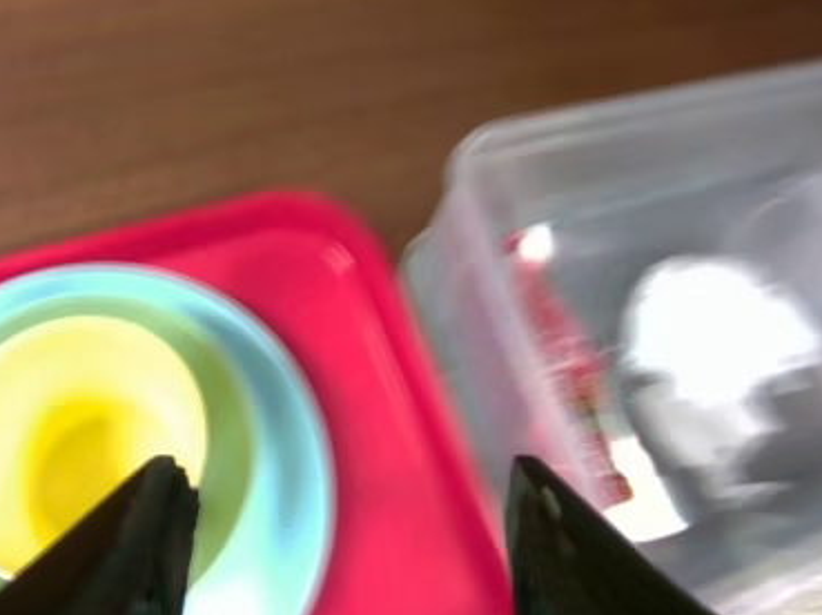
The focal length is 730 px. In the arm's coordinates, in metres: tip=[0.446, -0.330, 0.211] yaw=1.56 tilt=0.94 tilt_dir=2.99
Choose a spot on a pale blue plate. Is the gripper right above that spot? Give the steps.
Pale blue plate: pixel (286, 484)
Where the gripper would land: (248, 567)
Gap right in the picture ≈ 0.014 m
Gap up in the picture ≈ 0.031 m
Picture right, in the arm's axes = (cos(yaw), sin(yaw)) = (cos(1.56), sin(1.56)) = (0.011, 1.000)
Picture up, in the arm's axes = (-sin(yaw), cos(yaw)) = (-1.000, 0.011)
Move = gap right × picture right + gap up × picture up = 0.014 × (0.011, 1.000) + 0.031 × (-1.000, 0.011) = (-0.031, 0.014) m
New position = tip + move = (0.446, -0.330) + (-0.031, 0.014) = (0.415, -0.316) m
Distance to move = √((-0.031)² + 0.014²) = 0.034 m
Lined up (within 0.02 m)? 0.034 ≥ 0.02, so no
